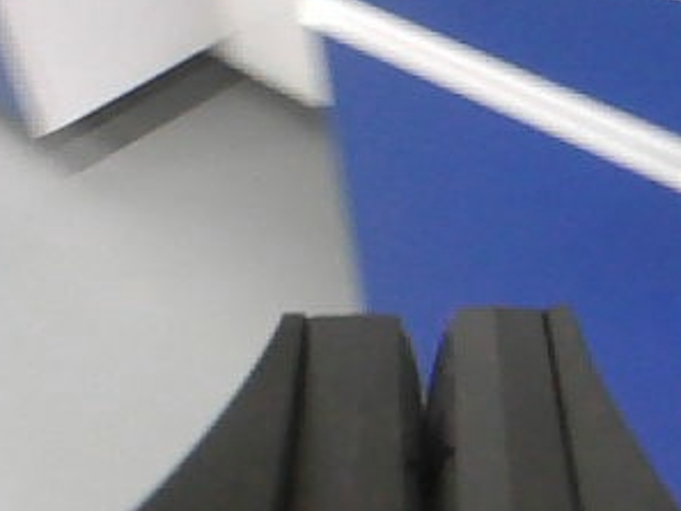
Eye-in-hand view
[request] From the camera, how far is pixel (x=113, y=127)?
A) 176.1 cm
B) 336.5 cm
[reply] A)
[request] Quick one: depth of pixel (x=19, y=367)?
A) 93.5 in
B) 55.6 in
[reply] B)
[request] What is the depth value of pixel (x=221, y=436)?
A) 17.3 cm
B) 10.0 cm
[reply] B)
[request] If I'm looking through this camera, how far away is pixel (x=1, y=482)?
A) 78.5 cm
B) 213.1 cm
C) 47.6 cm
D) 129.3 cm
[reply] D)
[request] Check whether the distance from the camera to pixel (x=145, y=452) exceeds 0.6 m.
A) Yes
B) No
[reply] A)
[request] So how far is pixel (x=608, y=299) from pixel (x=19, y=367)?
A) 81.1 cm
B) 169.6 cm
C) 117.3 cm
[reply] A)
